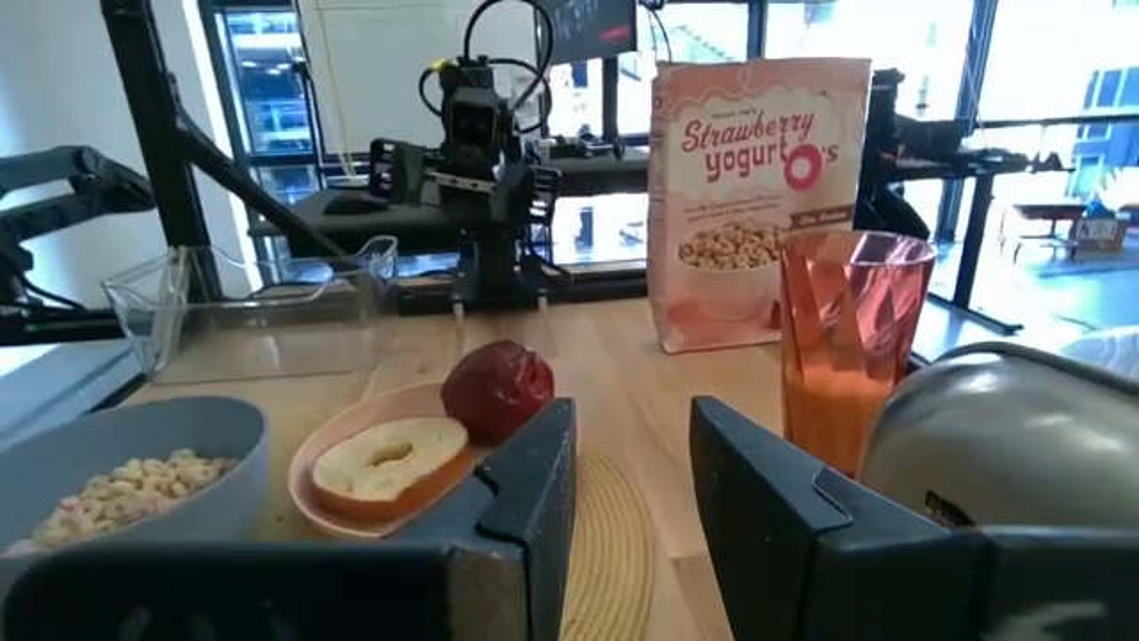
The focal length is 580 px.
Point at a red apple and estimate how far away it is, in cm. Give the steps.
Pixel: (500, 381)
Edge pixels: (460, 421), (535, 353)
Size in the image = √((535 − 460)² + (421 − 353)²) = 101 px
Actual size ≈ 7.4 cm
Depth = focal length × actual size / size in the image = 580 × 7.4 / 101 = 42.5 cm
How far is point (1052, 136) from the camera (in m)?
3.669
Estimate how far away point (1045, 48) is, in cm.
351.9
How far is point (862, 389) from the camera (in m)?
0.356
